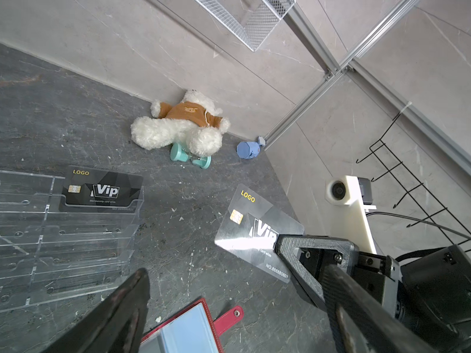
<question>Quick one: lateral offset from the jaws to the rack at column 16, row 240, in metres? Use a full sentence.</question>
<answer>Centering the tool tip on the rack at column 16, row 240 calls for a sideways translation of 0.276 m left.</answer>
<question>What forward distance along the gripper's axis separates the fingertips from the rack at column 16, row 240, in metres? Use a full sentence.</question>
<answer>The approach-axis offset between the TCP and the rack at column 16, row 240 is 0.127 m.</answer>
